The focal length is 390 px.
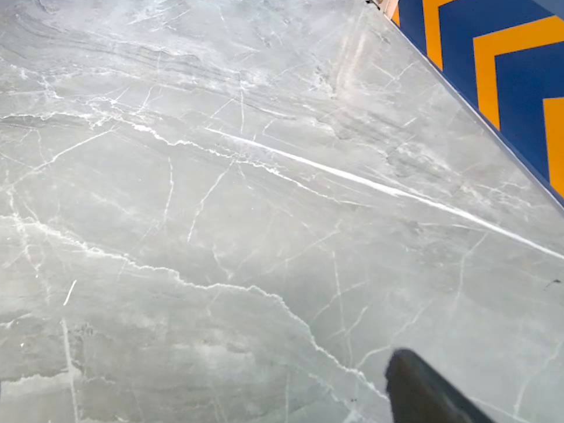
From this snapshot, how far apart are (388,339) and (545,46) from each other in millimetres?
265

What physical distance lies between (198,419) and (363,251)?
115 millimetres

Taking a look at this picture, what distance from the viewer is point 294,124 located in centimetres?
27.6

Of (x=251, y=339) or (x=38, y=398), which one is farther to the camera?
(x=251, y=339)

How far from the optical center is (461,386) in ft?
0.664

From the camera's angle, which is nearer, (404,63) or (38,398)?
(38,398)

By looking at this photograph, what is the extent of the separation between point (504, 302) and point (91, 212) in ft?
0.709

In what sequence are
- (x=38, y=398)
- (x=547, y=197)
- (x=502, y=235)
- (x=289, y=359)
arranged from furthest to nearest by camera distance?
(x=547, y=197), (x=502, y=235), (x=289, y=359), (x=38, y=398)

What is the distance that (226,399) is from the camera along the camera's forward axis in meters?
0.173

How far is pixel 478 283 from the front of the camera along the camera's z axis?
23.5 centimetres

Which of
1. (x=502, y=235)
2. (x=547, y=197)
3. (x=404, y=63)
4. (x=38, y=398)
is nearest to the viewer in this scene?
(x=38, y=398)

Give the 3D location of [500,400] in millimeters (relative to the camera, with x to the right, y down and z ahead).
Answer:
(87, 71, 203)

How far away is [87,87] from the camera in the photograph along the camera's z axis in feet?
0.841

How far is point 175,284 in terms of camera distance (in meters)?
0.194

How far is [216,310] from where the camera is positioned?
0.630 ft

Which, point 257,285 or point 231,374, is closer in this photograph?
point 231,374

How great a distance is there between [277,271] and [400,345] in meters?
0.061

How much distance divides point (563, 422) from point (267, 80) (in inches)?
9.07

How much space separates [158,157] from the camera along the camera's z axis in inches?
9.26

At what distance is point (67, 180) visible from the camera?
0.691 feet

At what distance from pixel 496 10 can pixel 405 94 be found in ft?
0.419

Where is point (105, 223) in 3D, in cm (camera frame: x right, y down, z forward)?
(-9.6, 0.6, 20.2)

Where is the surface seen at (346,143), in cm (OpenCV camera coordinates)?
(4.0, -4.5, 27.6)
